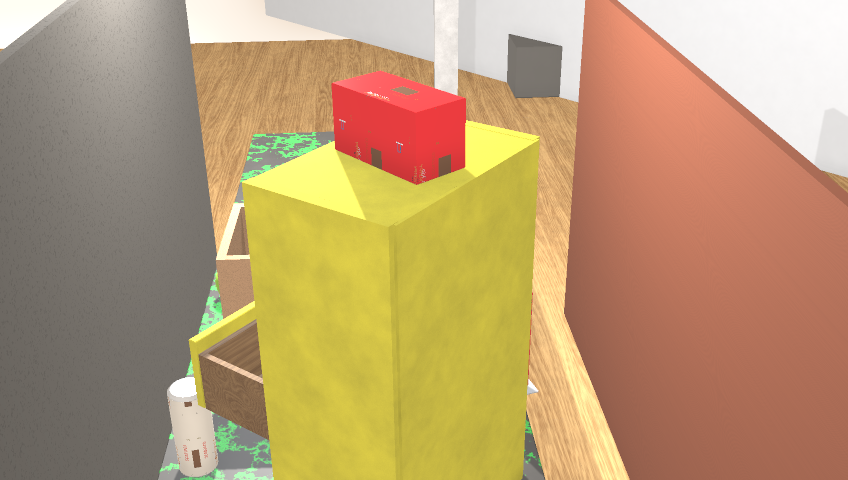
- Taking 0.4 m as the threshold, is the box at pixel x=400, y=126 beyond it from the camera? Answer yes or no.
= Yes
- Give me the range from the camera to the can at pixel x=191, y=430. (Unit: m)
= 1.21
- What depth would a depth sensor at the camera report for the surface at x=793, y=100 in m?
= 3.79
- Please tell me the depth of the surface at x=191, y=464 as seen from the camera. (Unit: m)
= 1.24
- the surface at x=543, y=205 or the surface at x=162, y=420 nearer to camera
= surface at x=162, y=420
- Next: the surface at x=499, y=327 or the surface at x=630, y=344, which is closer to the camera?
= surface at x=499, y=327
